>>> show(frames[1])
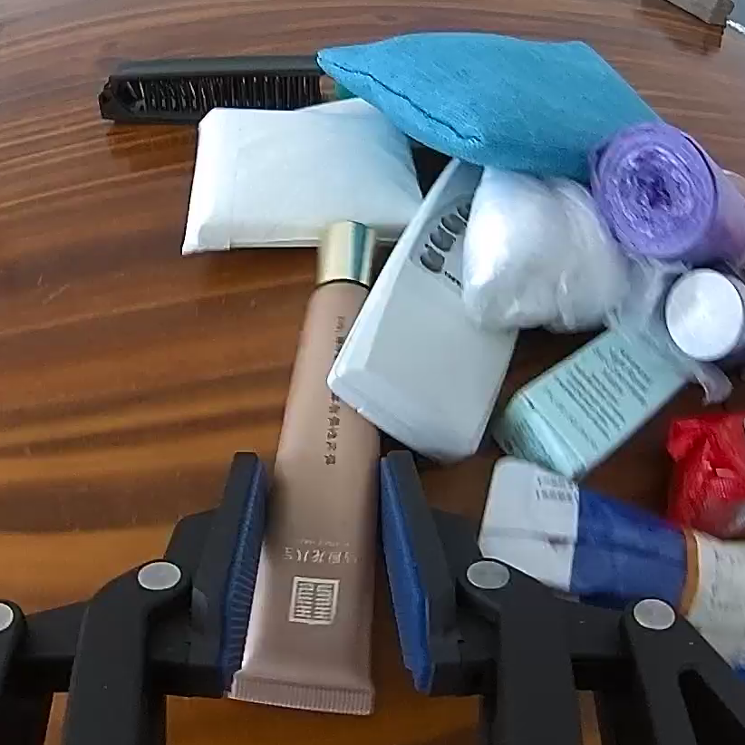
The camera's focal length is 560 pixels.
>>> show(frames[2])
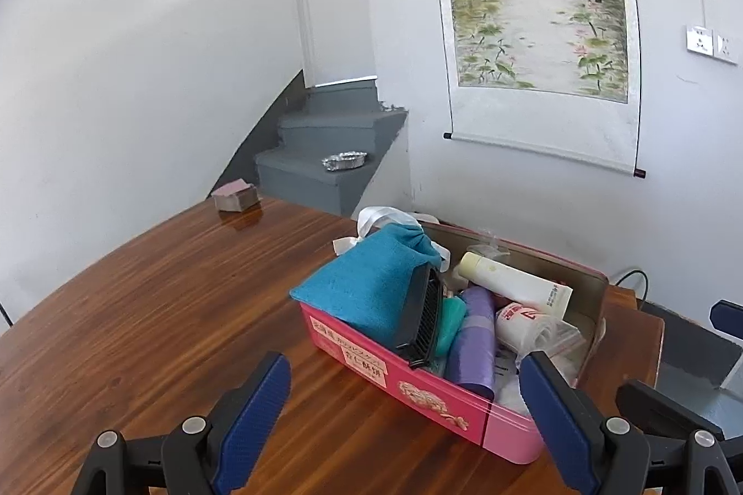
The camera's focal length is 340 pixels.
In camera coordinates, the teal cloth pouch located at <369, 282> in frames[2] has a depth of 27.3cm.
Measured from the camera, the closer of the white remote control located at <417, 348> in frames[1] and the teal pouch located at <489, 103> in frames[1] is the white remote control.
